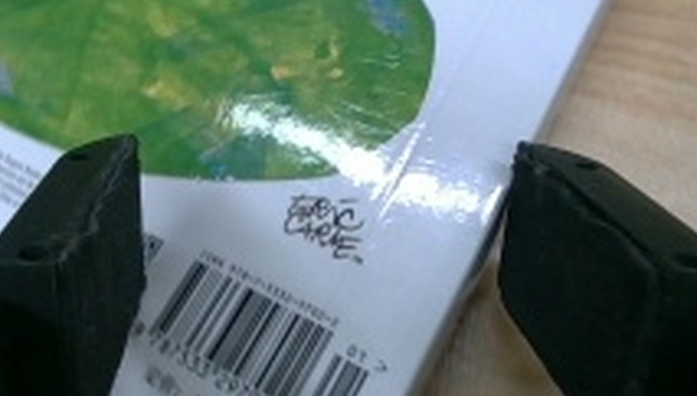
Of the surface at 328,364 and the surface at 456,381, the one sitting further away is the surface at 456,381.
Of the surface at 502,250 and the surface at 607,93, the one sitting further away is the surface at 607,93.
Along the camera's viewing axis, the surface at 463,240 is 9 centimetres out.
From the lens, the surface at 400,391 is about 9 centimetres away.
